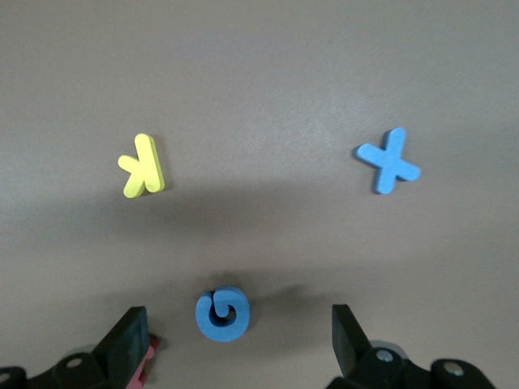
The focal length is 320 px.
The breadth of the round blue letter is about 31 mm.
The z-distance from the camera to the round blue letter is 182 mm.
